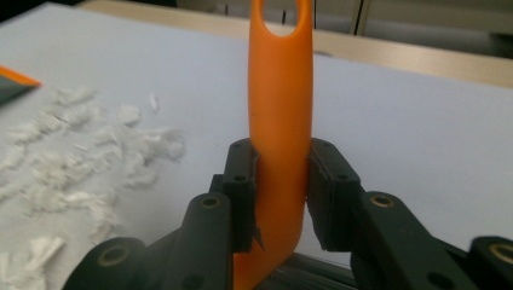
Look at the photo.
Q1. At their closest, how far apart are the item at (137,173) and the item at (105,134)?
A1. 3 cm

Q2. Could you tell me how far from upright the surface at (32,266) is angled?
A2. 82 degrees

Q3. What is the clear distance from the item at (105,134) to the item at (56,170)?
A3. 2 cm

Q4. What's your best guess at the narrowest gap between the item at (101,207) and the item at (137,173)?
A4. 1 cm

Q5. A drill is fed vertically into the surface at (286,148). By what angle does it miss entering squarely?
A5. 58 degrees

